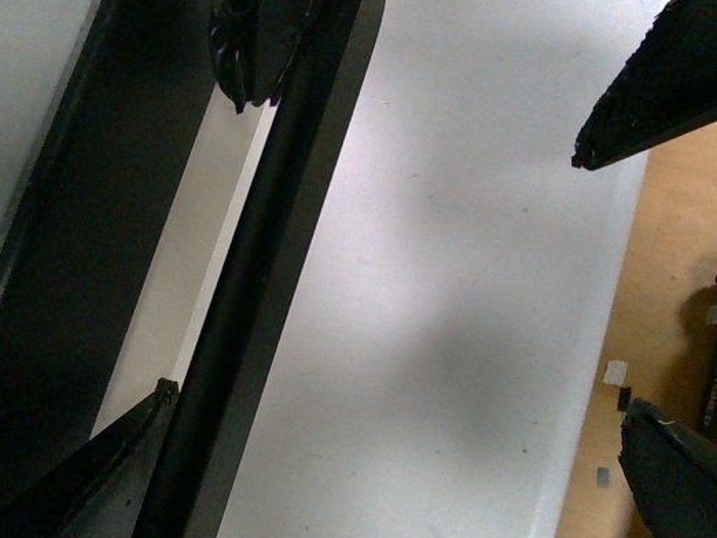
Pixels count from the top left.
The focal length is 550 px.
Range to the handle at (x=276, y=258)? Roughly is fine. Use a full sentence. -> From where the picture was taken, the handle at (x=276, y=258) is about 87 millimetres away.
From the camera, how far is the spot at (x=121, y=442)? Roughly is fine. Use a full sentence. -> By my estimate, the spot at (x=121, y=442) is 82 millimetres from the camera.
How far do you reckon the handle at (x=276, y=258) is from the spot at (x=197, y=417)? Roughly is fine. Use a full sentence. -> The distance separating the handle at (x=276, y=258) and the spot at (x=197, y=417) is roughly 27 millimetres.
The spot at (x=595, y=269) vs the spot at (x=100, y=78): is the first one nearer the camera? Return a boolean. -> False
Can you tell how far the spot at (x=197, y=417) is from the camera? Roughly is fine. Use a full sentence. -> Measured from the camera, the spot at (x=197, y=417) is 82 millimetres away.
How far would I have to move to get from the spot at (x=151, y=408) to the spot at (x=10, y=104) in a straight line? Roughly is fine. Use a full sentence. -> Going straight from the spot at (x=151, y=408) to the spot at (x=10, y=104) covers 52 millimetres.
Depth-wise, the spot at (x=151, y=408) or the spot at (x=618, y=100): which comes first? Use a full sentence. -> Looking at the spot at (x=151, y=408) and the spot at (x=618, y=100), what sits nearer the lens is the spot at (x=151, y=408).
